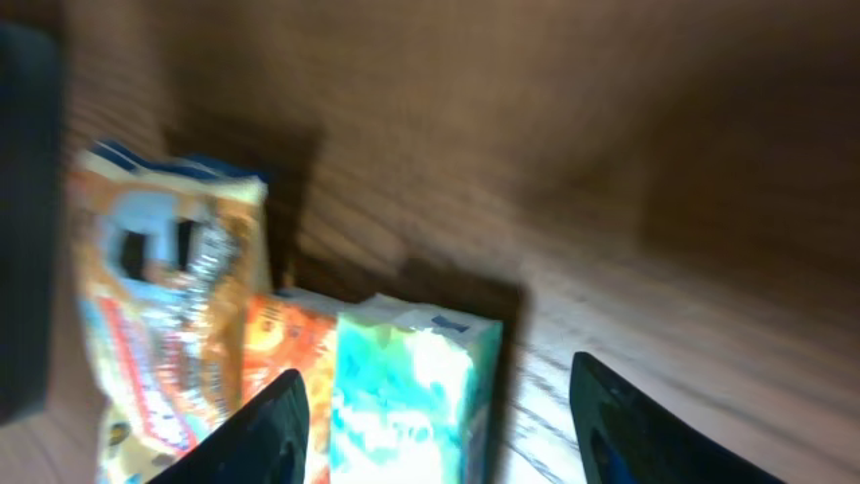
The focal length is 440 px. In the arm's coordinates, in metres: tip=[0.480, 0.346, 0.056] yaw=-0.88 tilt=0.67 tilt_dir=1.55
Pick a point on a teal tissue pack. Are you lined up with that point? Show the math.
Teal tissue pack: pixel (417, 348)
Where the gripper would land if it went straight down: (518, 343)
Error right in the image ≈ -0.022 m
Error up in the image ≈ 0.001 m
Image right, in the arm's axes = (cos(yaw), sin(yaw)) = (cos(-0.88), sin(-0.88)) = (0.637, -0.771)
Image up, in the arm's axes = (-sin(yaw), cos(yaw)) = (0.771, 0.637)
Move = error right * image right + error up * image up = -0.022 * (0.637, -0.771) + 0.001 * (0.771, 0.637) = (-0.013, 0.018) m
New position = tip + move = (0.480, 0.346) + (-0.013, 0.018) = (0.467, 0.364) m
Distance to move = sqrt((-0.013)^2 + 0.018^2) = 0.022 m
Lined up (within 0.02 m)? 0.022 >= 0.02, so no
